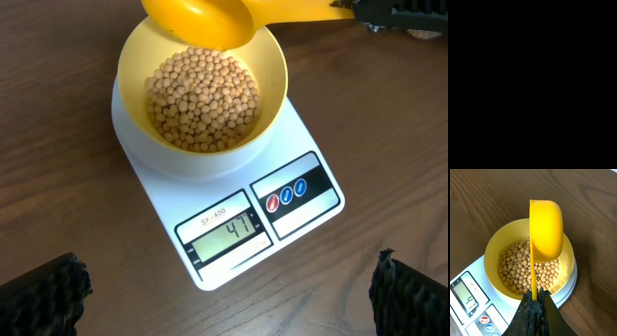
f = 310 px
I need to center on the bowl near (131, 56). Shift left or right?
left
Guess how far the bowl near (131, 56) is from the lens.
21.6 cm
